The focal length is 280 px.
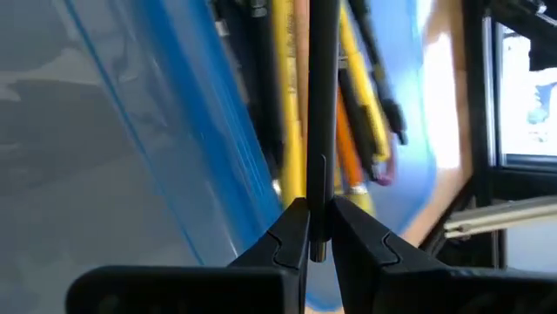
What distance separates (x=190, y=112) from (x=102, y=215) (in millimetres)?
53

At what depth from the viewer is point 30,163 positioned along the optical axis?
91 millimetres

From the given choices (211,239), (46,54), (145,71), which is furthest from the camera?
(211,239)

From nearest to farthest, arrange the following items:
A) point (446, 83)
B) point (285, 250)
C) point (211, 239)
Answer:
point (285, 250)
point (211, 239)
point (446, 83)

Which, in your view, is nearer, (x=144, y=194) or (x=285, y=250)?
(x=285, y=250)

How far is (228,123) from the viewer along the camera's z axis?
134 mm

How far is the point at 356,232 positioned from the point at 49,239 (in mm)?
102

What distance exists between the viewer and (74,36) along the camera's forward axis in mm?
95

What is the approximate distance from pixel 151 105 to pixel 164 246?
59mm

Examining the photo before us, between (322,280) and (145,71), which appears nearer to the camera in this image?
(145,71)

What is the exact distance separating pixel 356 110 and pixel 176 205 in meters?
0.11

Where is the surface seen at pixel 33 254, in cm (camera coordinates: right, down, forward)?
(-8.2, 3.1, 9.3)

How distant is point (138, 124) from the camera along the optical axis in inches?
4.36

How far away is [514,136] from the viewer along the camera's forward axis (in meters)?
0.40

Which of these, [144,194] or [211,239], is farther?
[211,239]

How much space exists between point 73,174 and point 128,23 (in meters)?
0.06

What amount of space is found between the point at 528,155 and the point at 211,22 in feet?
1.55

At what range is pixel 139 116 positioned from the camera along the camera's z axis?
11.1 cm

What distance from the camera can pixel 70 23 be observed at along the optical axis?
0.09 metres

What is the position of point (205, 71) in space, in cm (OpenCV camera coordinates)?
(-3.4, -4.0, 12.6)

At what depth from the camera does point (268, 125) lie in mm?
136

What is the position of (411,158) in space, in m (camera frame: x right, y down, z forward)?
(0.122, -0.002, 0.265)

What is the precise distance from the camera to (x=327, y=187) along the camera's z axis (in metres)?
0.09
